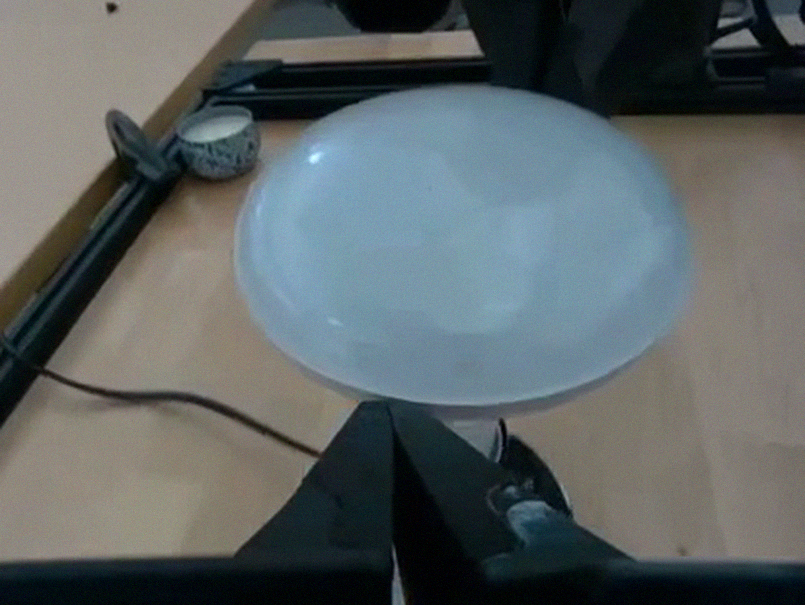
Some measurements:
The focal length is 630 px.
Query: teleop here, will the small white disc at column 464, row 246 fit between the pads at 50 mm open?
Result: no
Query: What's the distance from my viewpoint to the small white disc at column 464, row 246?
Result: roughly 133 mm
